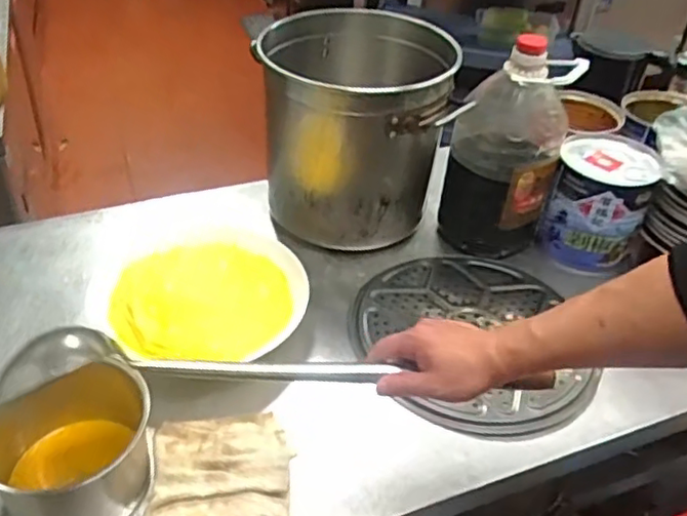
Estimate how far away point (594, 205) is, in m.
0.978
